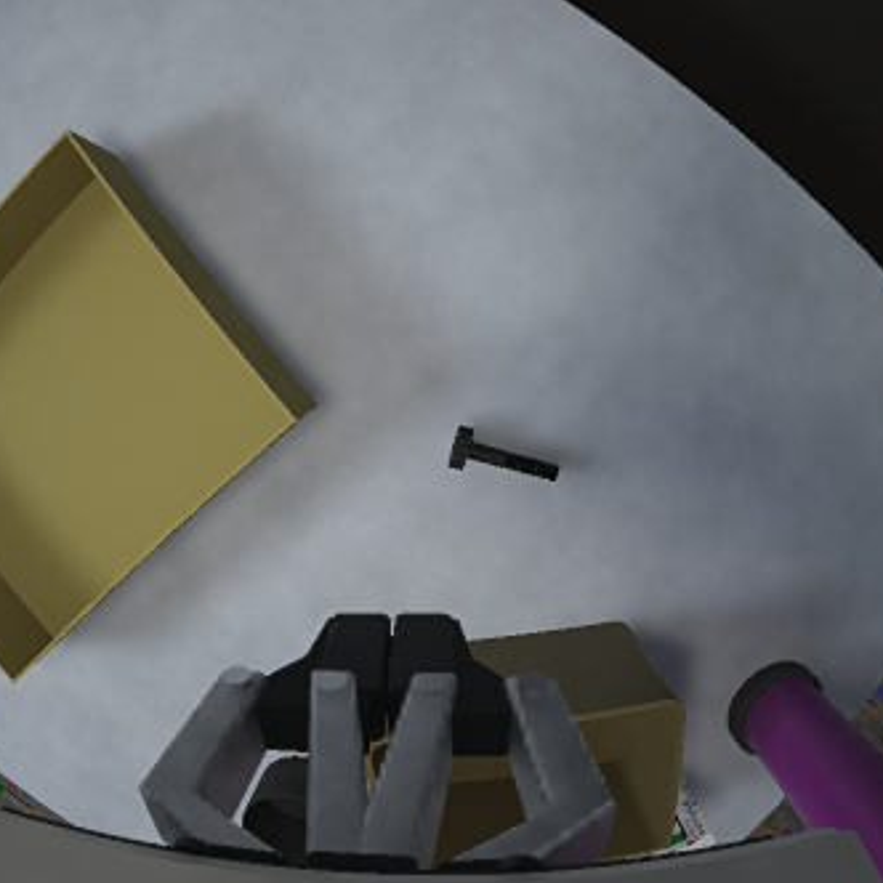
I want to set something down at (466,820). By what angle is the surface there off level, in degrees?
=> 90°
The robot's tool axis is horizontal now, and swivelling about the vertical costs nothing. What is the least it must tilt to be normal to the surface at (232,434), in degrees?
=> 90°
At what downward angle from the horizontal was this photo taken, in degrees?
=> 80°
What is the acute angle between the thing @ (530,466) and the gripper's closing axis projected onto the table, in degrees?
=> 16°
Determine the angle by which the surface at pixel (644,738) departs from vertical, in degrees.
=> 0°
